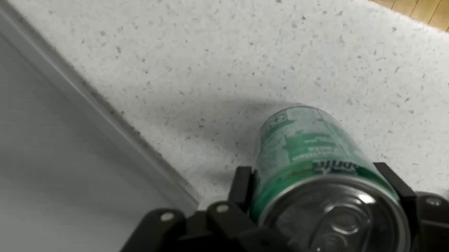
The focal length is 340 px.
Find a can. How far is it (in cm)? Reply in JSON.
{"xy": [326, 198], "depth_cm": 12.6}
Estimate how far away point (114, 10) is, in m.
0.193
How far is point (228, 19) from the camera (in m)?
0.191
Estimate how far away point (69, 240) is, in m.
0.245
